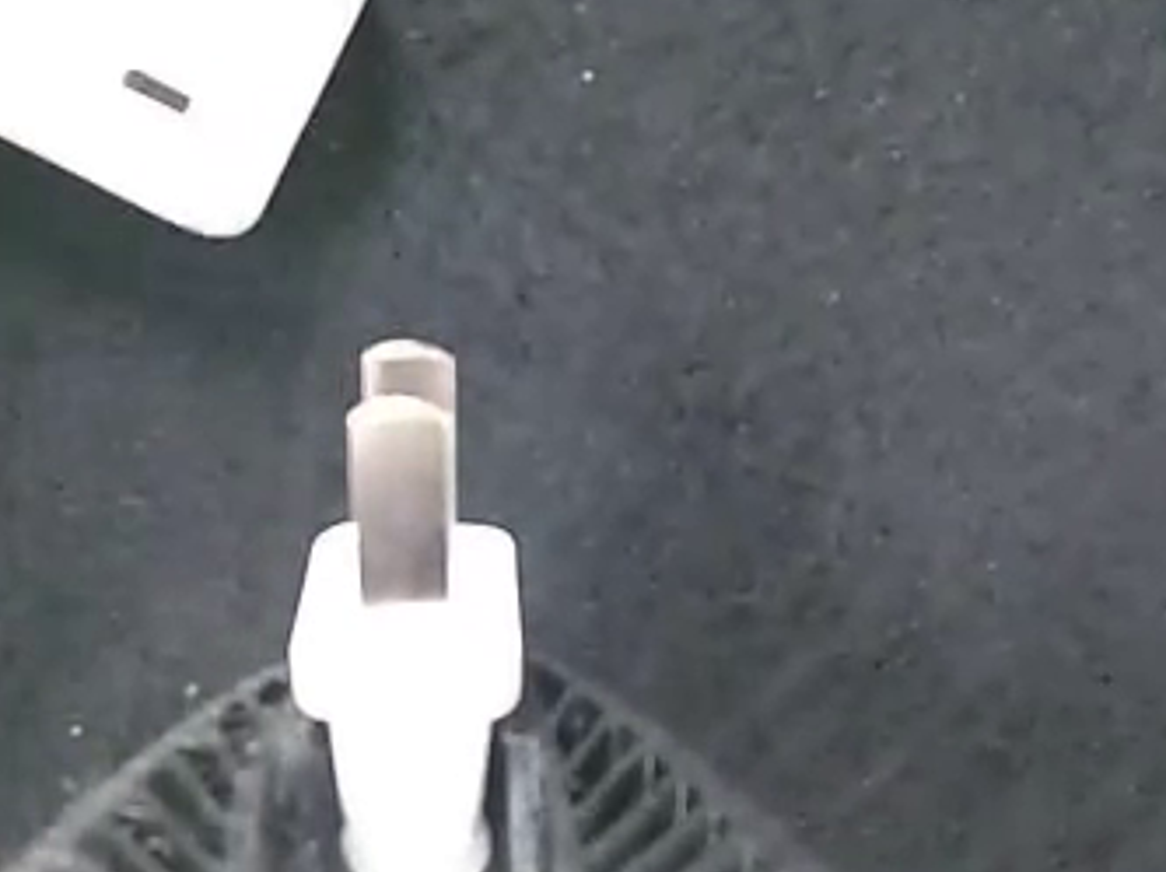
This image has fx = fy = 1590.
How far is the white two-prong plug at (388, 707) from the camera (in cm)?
11.9
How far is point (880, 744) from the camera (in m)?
0.155
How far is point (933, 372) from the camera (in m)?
0.153
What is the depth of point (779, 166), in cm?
15.1
